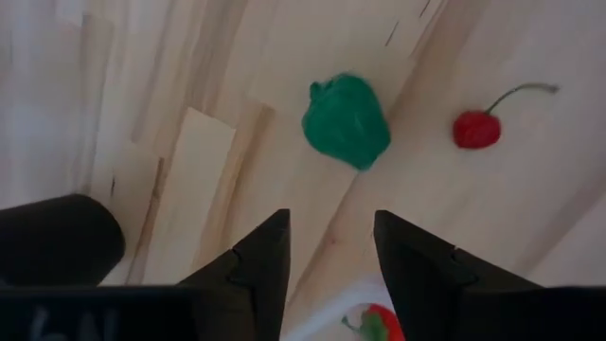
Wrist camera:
1. If you're looking at the stemmed cherry at (x=477, y=128) in the image and want to look at the green pepper at (x=346, y=120) next, which way do you shift your gaze, left or right?
left
2. If the gripper is at the image centre, which way, right or left, must it move in the image to reach the stemmed cherry at (x=477, y=128)?
right
